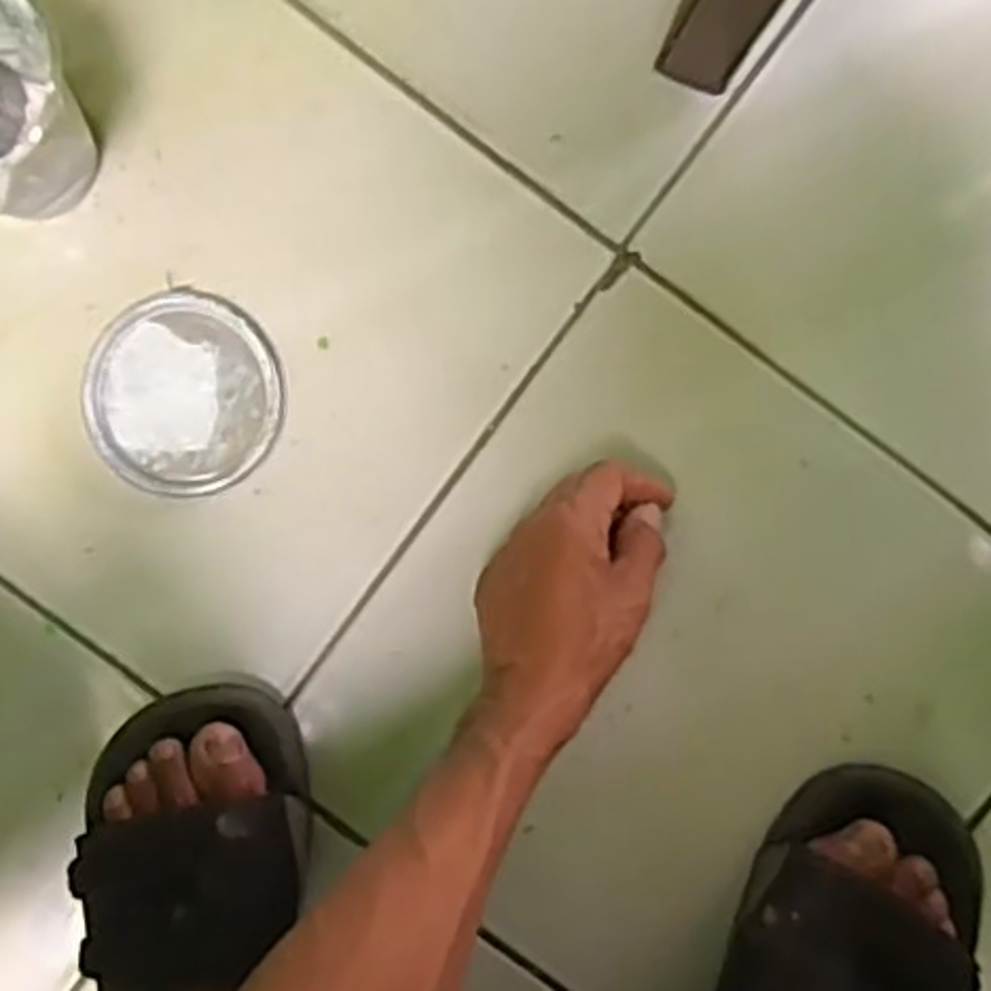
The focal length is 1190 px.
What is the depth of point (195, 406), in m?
0.564
